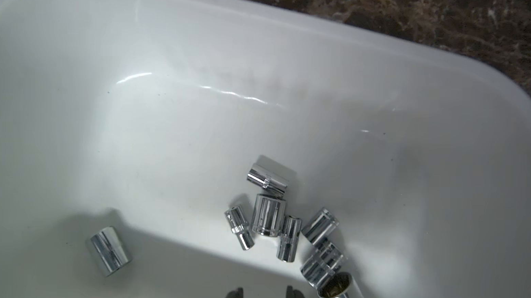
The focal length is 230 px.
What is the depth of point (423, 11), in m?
0.15
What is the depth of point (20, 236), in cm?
12.9
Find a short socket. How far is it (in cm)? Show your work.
Position in the image: (270, 207)
Edge pixels: (264, 235), (272, 197)
Apparent size = √((272 − 264)² + (235 − 197)²) = 39 px
Actual size ≈ 2.3 cm
Distance from the camera = focal length × actual size ÷ apparent size = 230 × 2.3 ÷ 39 = 13.6 cm
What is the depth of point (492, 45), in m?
0.15
